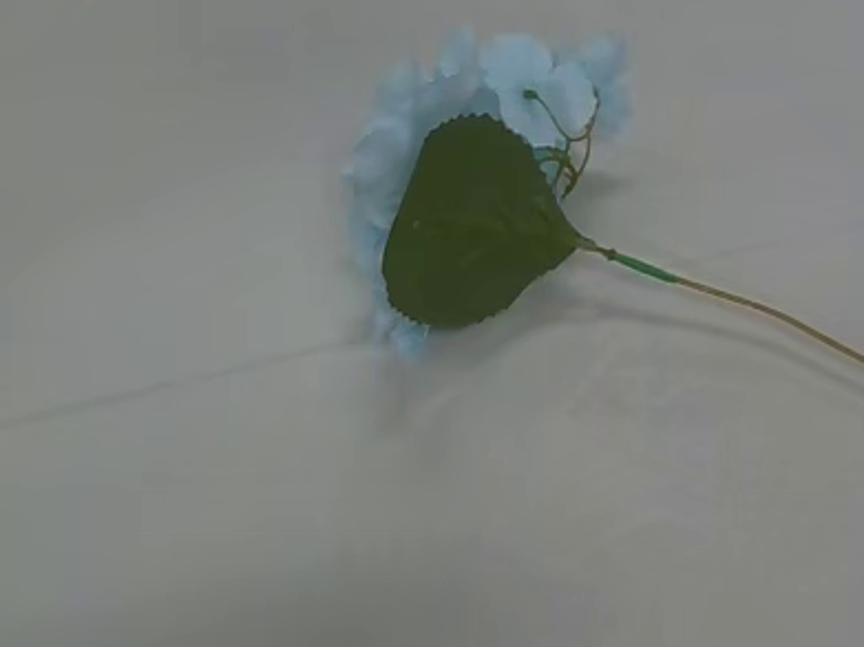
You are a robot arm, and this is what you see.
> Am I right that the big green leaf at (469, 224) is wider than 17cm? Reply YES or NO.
NO
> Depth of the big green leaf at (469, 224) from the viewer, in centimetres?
37.1cm
